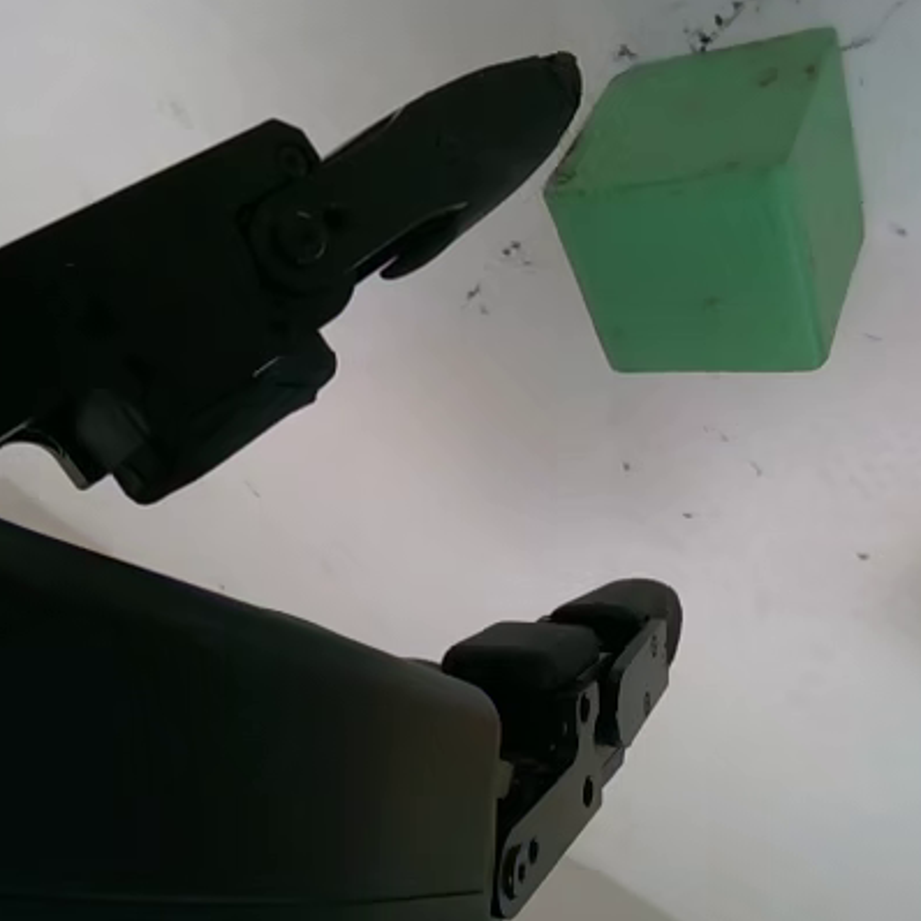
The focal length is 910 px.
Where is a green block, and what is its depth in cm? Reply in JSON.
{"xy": [716, 200], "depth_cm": 16.2}
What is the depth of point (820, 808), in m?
0.443
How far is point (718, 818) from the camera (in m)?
0.515
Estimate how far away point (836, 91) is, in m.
0.178
